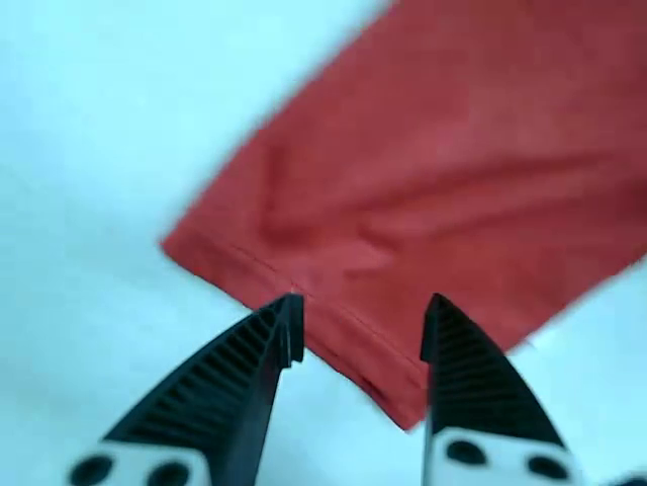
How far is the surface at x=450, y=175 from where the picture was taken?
Its depth is about 181 millimeters.
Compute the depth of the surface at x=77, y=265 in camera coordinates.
Somewhere near 200 millimeters.
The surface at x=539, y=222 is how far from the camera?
Roughly 189 millimeters.
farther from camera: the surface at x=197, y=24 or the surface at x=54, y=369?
I'd go with the surface at x=54, y=369.
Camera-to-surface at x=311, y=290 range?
About 201 millimeters from the camera.
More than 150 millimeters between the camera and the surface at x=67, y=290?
Yes
